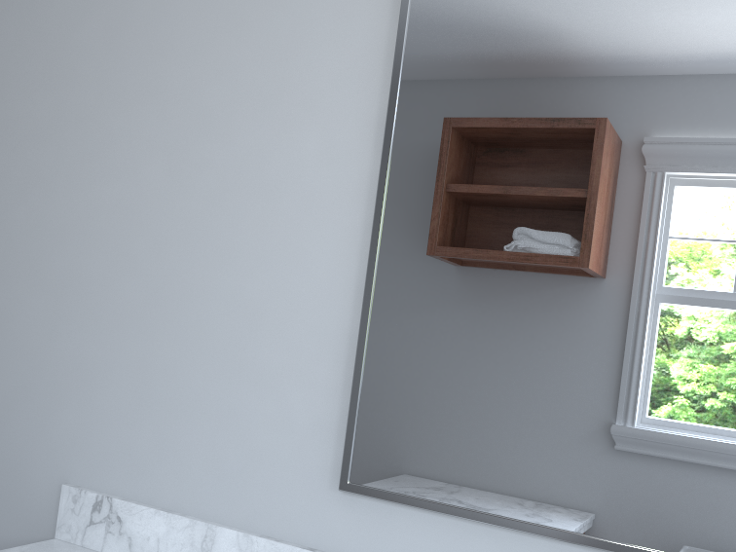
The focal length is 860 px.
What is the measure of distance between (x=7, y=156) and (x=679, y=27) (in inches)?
54.5

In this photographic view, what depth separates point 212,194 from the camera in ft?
5.38

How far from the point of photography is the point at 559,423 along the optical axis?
4.25 ft

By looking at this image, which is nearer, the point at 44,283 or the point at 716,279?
the point at 716,279

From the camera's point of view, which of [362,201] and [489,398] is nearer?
[489,398]

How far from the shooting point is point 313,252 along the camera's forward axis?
153cm

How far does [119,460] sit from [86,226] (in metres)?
0.49

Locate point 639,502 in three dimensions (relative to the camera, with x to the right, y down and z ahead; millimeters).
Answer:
(386, 323, 1237)

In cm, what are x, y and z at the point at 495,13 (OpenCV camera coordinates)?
(20, -42, 141)

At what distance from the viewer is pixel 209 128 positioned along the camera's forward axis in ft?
5.44

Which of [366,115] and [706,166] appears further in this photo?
[366,115]

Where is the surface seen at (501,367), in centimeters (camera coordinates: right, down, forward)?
(21, 14, 134)

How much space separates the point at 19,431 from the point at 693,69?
56.9 inches

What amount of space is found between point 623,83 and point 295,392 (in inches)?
29.0

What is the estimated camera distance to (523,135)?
1370 mm

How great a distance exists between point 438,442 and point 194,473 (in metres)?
0.50

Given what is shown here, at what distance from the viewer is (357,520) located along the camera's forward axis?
1440 millimetres

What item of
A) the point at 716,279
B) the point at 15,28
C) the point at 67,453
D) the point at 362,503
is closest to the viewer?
the point at 716,279

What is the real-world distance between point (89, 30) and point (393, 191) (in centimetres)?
82

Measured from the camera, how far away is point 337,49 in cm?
156

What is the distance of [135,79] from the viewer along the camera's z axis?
1751 mm

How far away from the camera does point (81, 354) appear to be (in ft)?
5.69

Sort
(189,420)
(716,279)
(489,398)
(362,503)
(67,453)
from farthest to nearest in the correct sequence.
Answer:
1. (67,453)
2. (189,420)
3. (362,503)
4. (489,398)
5. (716,279)
